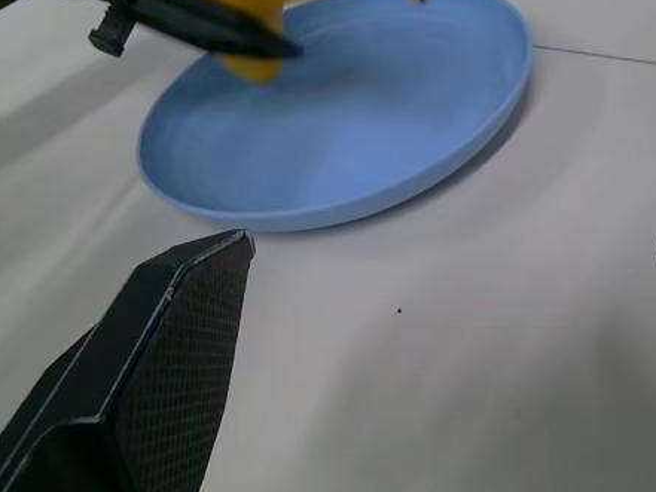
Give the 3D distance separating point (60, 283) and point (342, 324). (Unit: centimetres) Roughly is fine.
~15 cm
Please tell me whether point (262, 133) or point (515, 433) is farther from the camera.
Probably point (262, 133).
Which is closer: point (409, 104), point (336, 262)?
Point (336, 262).
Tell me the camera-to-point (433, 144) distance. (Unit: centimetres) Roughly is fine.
Looks like 24 cm.
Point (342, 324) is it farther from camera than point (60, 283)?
no
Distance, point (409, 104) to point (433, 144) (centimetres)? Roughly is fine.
approx 4 cm
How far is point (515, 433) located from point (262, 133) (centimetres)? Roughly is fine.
It comes to 19 cm.
